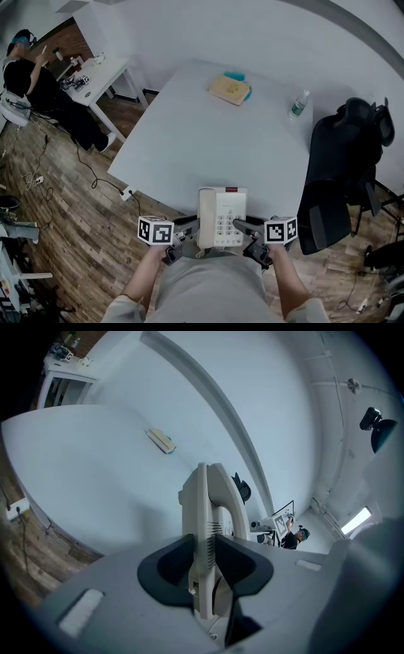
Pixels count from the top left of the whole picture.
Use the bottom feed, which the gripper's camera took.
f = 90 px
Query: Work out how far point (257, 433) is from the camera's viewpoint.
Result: about 94.8 cm
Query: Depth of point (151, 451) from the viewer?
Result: about 50.2 cm
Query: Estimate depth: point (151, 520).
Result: about 27.4 cm
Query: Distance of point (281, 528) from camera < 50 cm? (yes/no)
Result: yes
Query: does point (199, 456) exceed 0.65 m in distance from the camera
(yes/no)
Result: yes
